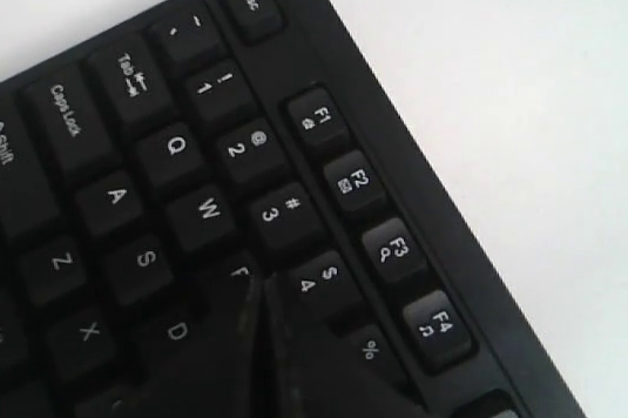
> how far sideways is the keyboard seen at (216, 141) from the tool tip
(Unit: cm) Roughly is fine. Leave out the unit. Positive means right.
-1
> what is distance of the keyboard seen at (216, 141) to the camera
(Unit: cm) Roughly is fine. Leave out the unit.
15
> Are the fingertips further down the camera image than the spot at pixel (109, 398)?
no
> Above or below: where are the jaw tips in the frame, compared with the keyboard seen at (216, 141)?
below
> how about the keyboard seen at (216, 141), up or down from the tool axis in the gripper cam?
up
